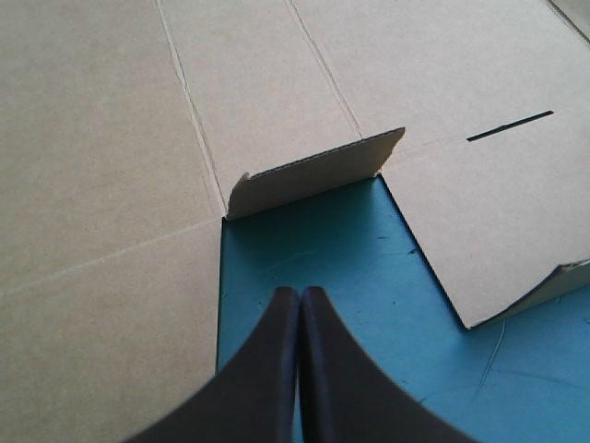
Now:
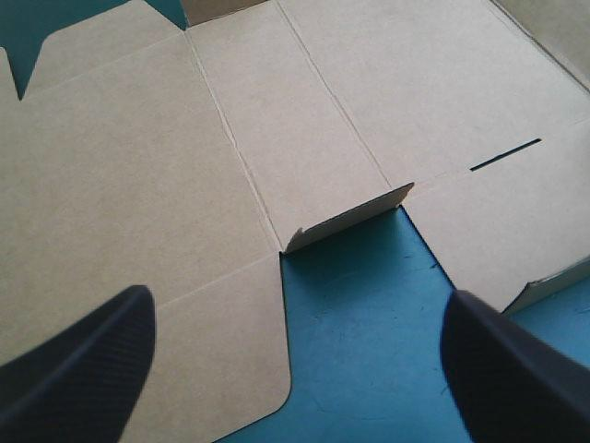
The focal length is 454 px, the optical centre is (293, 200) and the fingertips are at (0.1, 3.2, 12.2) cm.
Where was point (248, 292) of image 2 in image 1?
[175, 264]
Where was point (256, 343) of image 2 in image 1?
[177, 331]
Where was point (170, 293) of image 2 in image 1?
[73, 258]
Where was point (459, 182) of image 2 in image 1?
[452, 153]
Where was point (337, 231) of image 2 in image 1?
[299, 197]
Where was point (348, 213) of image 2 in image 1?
[312, 161]
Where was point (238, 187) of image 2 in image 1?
[181, 135]
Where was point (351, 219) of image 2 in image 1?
[317, 178]
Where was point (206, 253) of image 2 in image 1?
[128, 211]
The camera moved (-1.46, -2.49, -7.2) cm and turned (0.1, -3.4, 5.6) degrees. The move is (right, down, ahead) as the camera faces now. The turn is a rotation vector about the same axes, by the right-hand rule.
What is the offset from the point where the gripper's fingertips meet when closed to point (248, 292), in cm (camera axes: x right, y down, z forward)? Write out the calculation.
In image 1: (175, 264)
Lens distortion: small
Corrected for the turn = (175, 264) rotated by (-0.1, 3.4, -5.6) degrees = (210, 274)
Disparity in x = 210 - 248 = -38 px
Pixels from centre = 210 - 293 = -83 px
Depth = (focal length * move right - pixels from centre * move ahead) / disparity = (454 * (-1.46) - (-83) * (-7.2)) / (-38) = (-662.84 - 597.6) / (-38) = -1260.44 / (-38) = 33.2 cm
Right of the camera = (x - centre x) * depth / focal length = (248 - 293) * 33.2 / 454 = -3.3 cm
Down from the camera = (y - centre y) * depth / focal length = (292 - 200) * 33.2 / 454 = 6.7 cm
Offset = (right, down, depth) - fingertips = (-3.3, 6.7, 33.2) - (0.1, 3.2, 12.2) = (-3.4, 3.5, 21.0) cm
Between the fingers? no
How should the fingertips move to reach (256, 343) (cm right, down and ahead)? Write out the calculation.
In image 1: (177, 331)
Lens distortion: small
Corrected for the turn = (177, 331) rotated by (-0.1, 3.4, -5.6) degrees = (218, 339)
Disparity in x = 218 - 256 = -38 px
Pixels from centre = 218 - 293 = -75 px
Depth = (focal length * move right - pixels from centre * move ahead) / disparity = (454 * (-1.46) - (-75) * (-7.2)) / (-38) = (-662.84 - 540) / (-38) = -1202.84 / (-38) = 31.7 cm
Right of the camera = (x - centre x) * depth / focal length = (256 - 293) * 31.7 / 454 = -2.6 cm
Down from the camera = (y - centre y) * depth / focal length = (343 - 200) * 31.7 / 454 = 10.0 cm
Offset = (right, down, depth) - fingertips = (-2.6, 10.0, 31.7) - (0.1, 3.2, 12.2) = (-2.7, 6.8, 19.5) cm
Between the fingers? no
